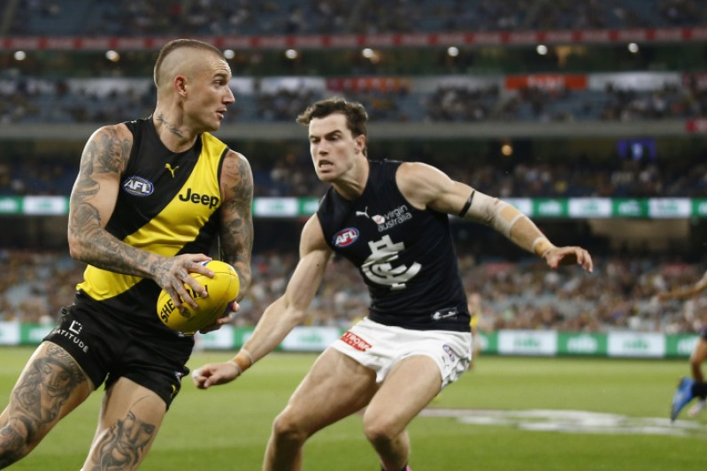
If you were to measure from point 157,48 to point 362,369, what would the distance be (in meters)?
43.7

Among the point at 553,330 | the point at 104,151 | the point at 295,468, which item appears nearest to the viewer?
the point at 104,151

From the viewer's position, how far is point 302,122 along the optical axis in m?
7.05

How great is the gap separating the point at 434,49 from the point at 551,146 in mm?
6842

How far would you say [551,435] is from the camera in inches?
543

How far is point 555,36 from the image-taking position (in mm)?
49760

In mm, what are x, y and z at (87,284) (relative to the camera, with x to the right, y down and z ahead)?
(-1322, 245, 5838)

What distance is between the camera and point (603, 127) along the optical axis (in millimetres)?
48452

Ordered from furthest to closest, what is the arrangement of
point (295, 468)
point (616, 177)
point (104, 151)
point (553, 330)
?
point (616, 177) > point (553, 330) > point (295, 468) > point (104, 151)

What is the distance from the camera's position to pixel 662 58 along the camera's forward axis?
52126 millimetres

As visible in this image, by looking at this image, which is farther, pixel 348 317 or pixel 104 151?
pixel 348 317

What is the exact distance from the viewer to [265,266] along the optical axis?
49.1 m

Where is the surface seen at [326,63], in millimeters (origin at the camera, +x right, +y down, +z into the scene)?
(-1252, -7780, 53986)

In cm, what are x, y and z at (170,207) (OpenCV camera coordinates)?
(-90, -14, 579)

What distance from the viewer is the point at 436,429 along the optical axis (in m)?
14.5

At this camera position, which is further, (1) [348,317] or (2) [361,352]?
(1) [348,317]

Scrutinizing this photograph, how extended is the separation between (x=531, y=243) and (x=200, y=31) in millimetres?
47674

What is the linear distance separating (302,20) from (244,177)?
157 ft

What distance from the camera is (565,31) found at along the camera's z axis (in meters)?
50.0

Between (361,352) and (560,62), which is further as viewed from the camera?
(560,62)

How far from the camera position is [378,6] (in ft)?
176

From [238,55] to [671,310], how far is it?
22576mm

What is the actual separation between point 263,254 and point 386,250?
43278 millimetres
